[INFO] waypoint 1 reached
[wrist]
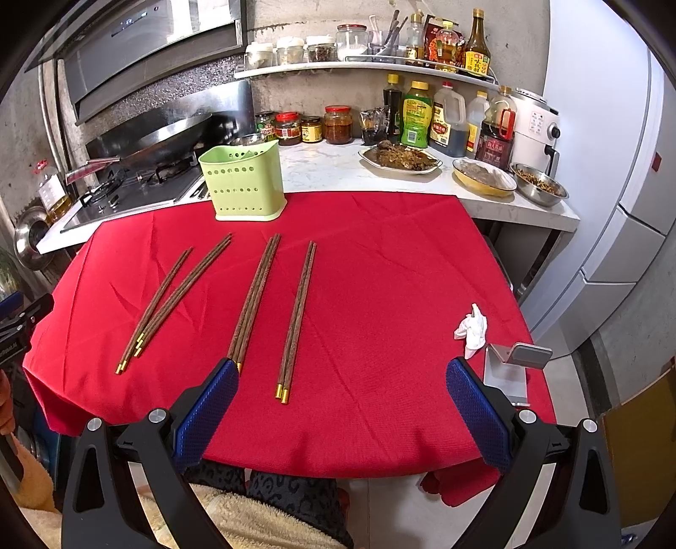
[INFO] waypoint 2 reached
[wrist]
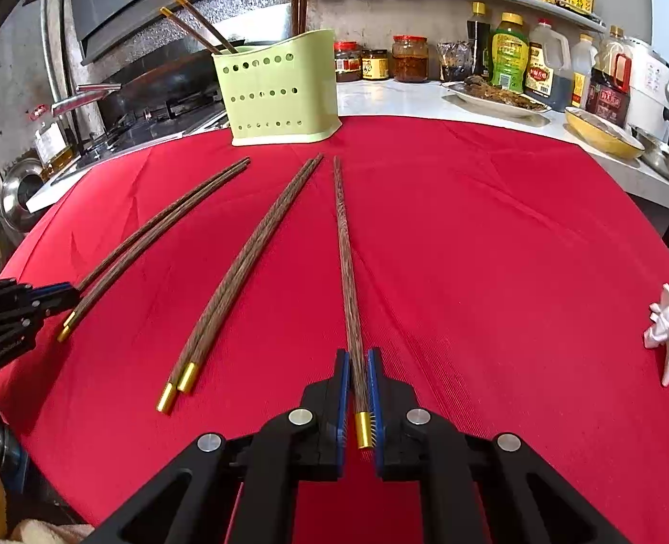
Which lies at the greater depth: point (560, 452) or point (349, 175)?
Point (349, 175)

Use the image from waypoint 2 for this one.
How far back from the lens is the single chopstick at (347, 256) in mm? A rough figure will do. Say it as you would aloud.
One hundred seventy-nine millimetres

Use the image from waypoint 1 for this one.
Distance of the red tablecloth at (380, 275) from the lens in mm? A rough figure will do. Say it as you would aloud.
Three hundred seventy-two millimetres

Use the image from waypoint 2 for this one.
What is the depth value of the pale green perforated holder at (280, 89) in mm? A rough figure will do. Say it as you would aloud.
Two hundred eighty-eight millimetres

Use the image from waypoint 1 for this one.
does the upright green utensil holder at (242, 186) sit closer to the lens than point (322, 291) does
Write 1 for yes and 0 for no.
0

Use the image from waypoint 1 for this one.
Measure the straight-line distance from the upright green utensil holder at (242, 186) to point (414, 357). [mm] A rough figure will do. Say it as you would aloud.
Three hundred eighty-nine millimetres

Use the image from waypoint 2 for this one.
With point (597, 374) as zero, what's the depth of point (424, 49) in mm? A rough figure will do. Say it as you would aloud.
Four hundred forty-four millimetres

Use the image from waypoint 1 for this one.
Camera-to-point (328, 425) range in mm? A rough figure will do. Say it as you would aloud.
Two hundred thirty-eight millimetres

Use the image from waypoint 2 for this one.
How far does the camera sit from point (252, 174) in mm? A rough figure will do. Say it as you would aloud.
Two hundred eighty-three millimetres

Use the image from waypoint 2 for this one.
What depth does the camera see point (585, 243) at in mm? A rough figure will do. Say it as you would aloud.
One hundred seventy millimetres

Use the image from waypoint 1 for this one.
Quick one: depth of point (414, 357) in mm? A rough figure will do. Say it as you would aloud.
Two hundred eighty-eight millimetres

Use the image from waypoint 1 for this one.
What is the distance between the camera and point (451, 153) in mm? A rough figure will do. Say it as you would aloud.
Seven hundred twenty-seven millimetres

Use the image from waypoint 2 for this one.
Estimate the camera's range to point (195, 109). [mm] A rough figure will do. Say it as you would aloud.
Six hundred millimetres

